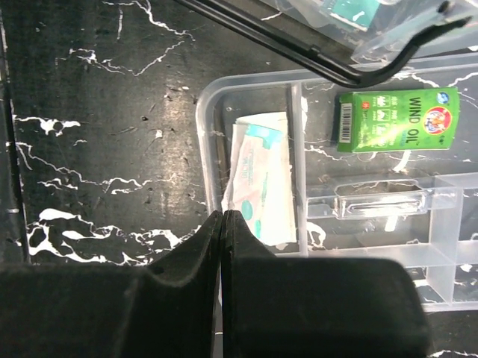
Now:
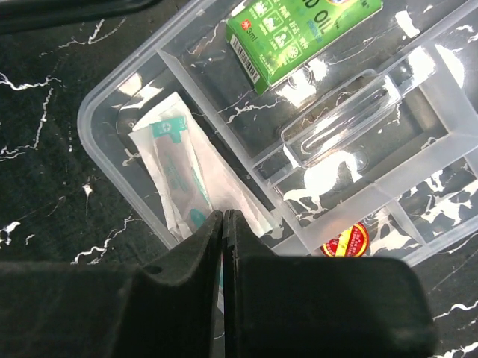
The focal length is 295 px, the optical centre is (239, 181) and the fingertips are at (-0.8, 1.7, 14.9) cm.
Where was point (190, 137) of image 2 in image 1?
[277, 150]
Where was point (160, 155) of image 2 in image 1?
[246, 149]
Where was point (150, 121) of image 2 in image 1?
[254, 122]
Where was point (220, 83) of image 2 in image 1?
[313, 122]
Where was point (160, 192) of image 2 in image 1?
[231, 175]
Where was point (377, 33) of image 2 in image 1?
[430, 156]
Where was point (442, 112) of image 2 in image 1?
[435, 229]
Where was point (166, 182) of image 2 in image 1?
[239, 170]
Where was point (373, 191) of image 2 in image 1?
[363, 254]
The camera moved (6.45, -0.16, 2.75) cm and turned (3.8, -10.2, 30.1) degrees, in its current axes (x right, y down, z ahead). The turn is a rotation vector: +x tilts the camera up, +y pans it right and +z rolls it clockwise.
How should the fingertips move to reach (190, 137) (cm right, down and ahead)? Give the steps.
Match in image 1: (277, 150)
Lens distortion: small
With the camera's turn undone = (277, 150) rotated by (-3.8, 10.2, -30.1) degrees = (313, 139)
Shift in x = 313 - 190 = 123 px
Pixels from centre = 313 - 239 = 74 px
Depth = (focal length × move right - pixels from centre × move ahead) / shift = (295 × 6.45 - 74 × 2.75) / 123 = (1902.75 - 203.5) / 123 = 1699.25 / 123 = 13.8 cm
Right of the camera = (x - centre x) × depth / focal length = (190 - 239) × 13.8 / 295 = -2.3 cm
Down from the camera = (y - centre y) × depth / focal length = (137 - 181) × 13.8 / 295 = -2.1 cm
From the fingertips = (right, down, depth) - fingertips = (-2.3, -2.1, 13.8) - (-0.8, 1.7, 14.9) = (-1.5, -3.8, -1.1) cm
Would closing now pinch that exact spot? no
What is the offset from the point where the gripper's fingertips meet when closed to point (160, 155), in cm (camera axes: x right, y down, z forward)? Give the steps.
Match in image 1: (246, 149)
Lens distortion: small
With the camera's turn undone = (246, 149) rotated by (-3.8, 10.2, -30.1) degrees = (284, 155)
Shift in x = 284 - 160 = 124 px
Pixels from centre = 284 - 239 = 45 px
Depth = (focal length × move right - pixels from centre × move ahead) / shift = (295 × 6.45 - 45 × 2.75) / 124 = (1902.75 - 123.75) / 124 = 1779 / 124 = 14.3 cm
Right of the camera = (x - centre x) × depth / focal length = (160 - 239) × 14.3 / 295 = -3.8 cm
Down from the camera = (y - centre y) × depth / focal length = (155 - 181) × 14.3 / 295 = -1.3 cm
From the fingertips = (right, down, depth) - fingertips = (-3.8, -1.3, 14.3) - (-0.8, 1.7, 14.9) = (-3.0, -3.0, -0.6) cm
Would closing now pinch that exact spot? no
